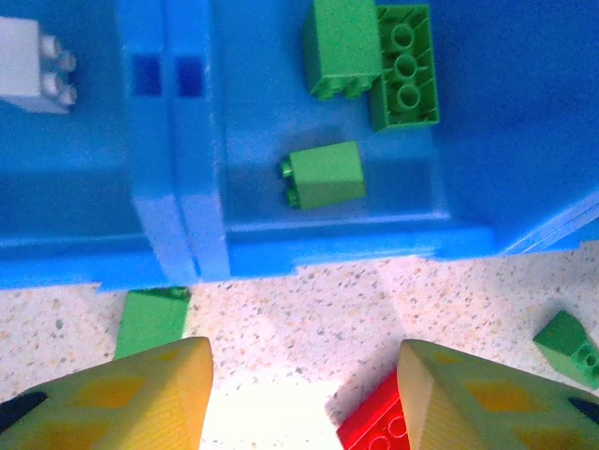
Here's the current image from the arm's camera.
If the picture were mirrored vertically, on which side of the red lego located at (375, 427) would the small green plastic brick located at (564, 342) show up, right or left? Right
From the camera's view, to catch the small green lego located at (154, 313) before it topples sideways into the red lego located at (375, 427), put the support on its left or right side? Right
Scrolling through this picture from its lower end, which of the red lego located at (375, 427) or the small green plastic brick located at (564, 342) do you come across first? The red lego
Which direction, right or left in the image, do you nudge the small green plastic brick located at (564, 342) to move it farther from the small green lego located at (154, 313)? Right
